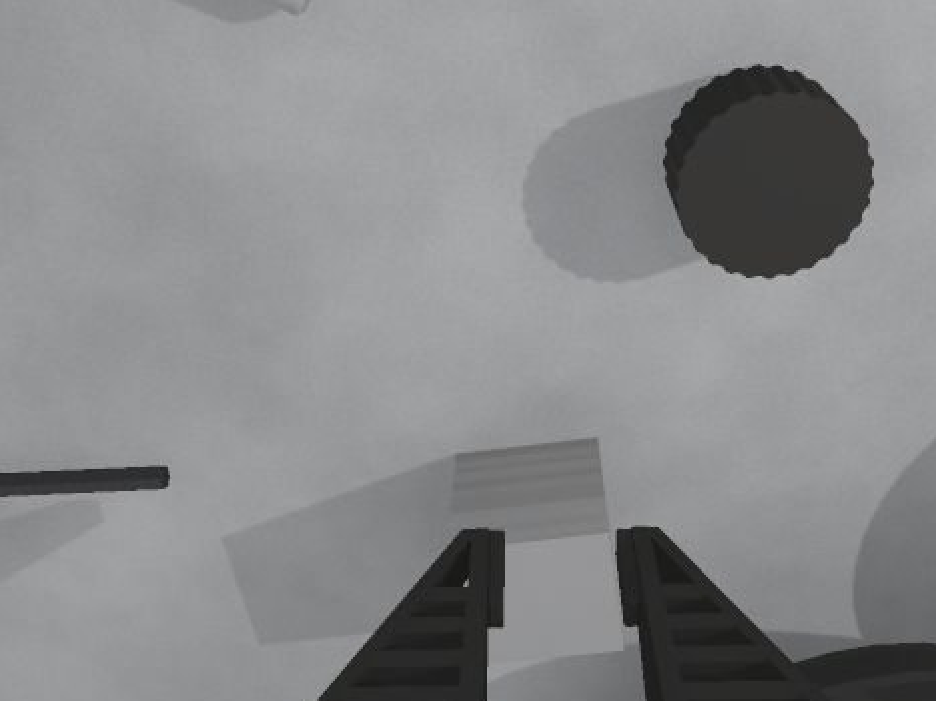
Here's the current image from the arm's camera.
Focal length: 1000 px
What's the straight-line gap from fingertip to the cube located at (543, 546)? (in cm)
4.2 cm.
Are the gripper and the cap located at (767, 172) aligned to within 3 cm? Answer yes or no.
No.
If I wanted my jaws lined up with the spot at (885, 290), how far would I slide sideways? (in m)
0.066 m to the right.
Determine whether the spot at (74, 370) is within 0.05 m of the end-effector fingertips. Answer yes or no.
No.
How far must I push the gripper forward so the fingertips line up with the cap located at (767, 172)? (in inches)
1.8 in.
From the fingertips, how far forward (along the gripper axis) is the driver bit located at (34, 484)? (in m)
0.057 m.
